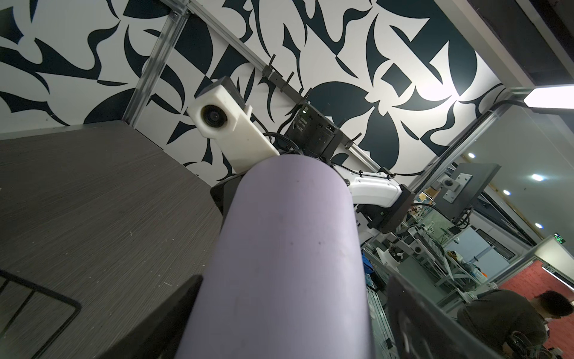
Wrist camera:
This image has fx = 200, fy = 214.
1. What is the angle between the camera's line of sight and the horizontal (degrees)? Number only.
17
